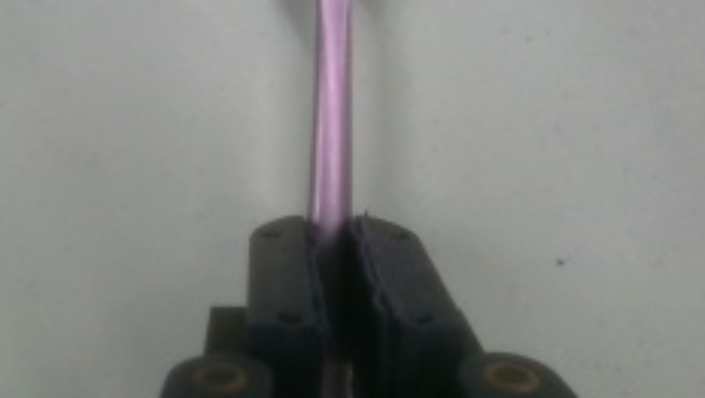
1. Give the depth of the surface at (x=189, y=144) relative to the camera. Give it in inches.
~4.8 in
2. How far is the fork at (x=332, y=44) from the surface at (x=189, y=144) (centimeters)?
~3.9 cm
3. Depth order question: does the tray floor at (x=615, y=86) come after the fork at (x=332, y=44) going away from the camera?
yes
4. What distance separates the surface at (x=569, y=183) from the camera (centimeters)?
~12.0 cm
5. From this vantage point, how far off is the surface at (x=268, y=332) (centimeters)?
~7.0 cm
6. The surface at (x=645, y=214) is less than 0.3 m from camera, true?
yes
